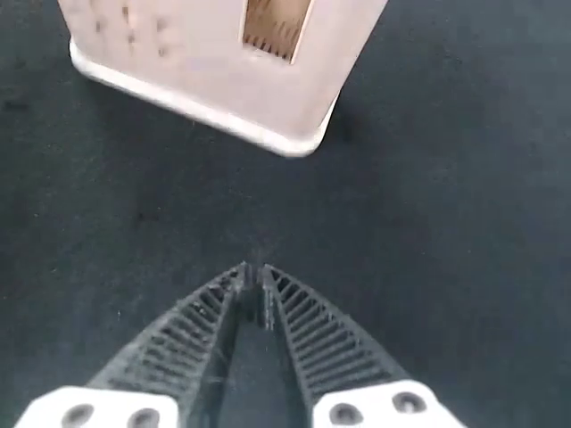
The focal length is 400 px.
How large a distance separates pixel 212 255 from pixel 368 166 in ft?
0.308

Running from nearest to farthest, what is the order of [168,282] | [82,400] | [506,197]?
1. [82,400]
2. [168,282]
3. [506,197]

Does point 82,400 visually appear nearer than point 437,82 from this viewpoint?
Yes

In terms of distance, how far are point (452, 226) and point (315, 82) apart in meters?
0.104

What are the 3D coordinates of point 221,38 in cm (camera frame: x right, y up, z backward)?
(-2.5, 7.1, -17.0)

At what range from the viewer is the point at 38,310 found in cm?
16.3

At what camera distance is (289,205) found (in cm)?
19.8

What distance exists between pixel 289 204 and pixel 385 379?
0.121 m

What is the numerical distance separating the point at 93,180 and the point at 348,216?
4.77 inches

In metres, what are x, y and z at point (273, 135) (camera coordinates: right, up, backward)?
(-0.004, 0.039, -0.210)

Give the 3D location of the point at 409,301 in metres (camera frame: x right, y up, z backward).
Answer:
(0.060, -0.043, -0.191)

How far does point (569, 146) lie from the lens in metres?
0.245

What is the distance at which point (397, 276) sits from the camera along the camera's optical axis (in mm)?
194

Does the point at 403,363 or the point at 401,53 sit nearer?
the point at 403,363

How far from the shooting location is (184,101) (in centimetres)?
20.9

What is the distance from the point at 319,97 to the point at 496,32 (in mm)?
167

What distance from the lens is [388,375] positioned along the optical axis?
3.36 inches

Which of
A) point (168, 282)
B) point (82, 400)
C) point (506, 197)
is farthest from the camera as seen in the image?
point (506, 197)

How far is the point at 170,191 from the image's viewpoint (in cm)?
19.0

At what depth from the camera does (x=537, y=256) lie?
21.4 cm

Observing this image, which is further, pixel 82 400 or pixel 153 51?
pixel 153 51

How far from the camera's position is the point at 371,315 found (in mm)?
186
